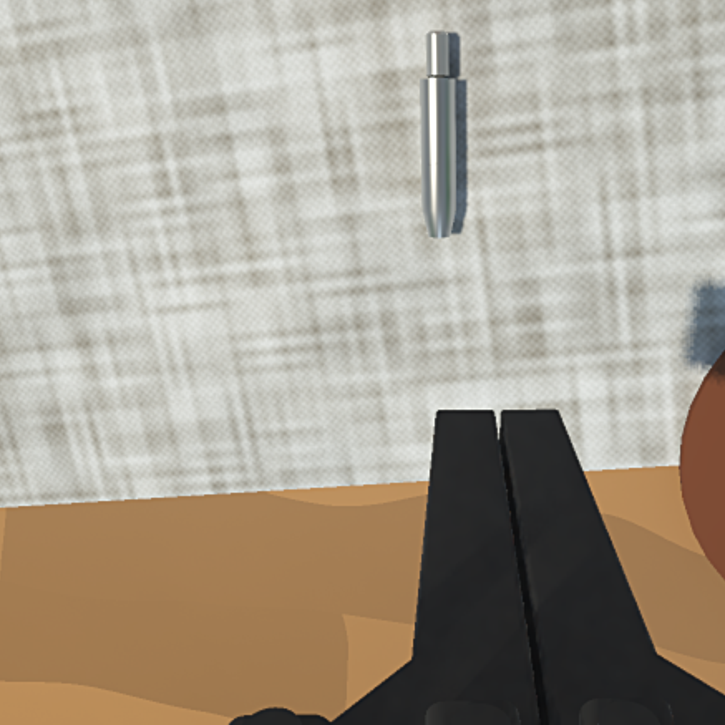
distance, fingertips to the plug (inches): 4.1
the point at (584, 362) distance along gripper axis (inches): 3.7
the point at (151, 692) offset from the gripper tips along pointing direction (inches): 4.2
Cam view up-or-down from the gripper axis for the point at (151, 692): down
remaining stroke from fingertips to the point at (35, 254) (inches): 4.8
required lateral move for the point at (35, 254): left
